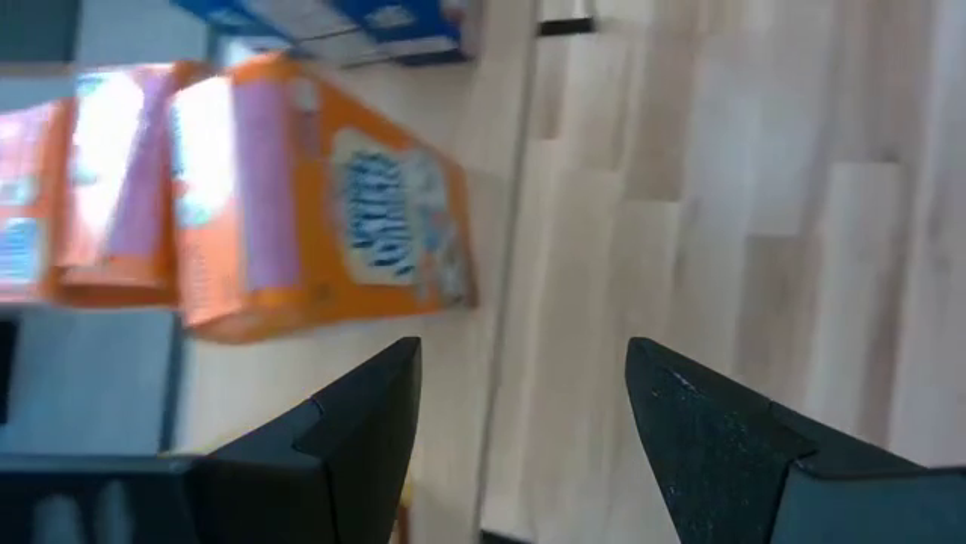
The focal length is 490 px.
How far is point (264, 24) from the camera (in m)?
0.231
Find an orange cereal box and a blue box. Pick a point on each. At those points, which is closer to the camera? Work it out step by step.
Orange cereal box: pixel (35, 129), depth ≈ 16.5 cm
Blue box: pixel (417, 32), depth ≈ 21.3 cm
Depths: 16.5 < 21.3
Closer: orange cereal box
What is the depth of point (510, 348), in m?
0.381
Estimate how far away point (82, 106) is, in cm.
15.2
